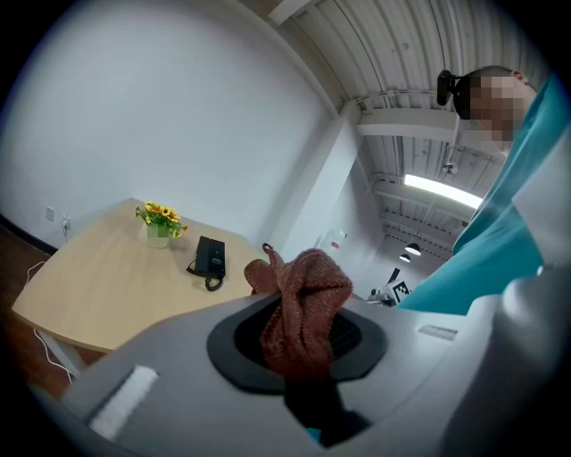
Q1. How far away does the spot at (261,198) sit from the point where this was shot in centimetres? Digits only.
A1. 126

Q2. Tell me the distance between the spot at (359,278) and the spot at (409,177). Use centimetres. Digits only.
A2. 450

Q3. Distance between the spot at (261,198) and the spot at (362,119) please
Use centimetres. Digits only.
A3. 170

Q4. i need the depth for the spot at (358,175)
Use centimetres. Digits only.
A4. 234

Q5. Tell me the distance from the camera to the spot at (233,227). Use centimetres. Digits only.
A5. 117

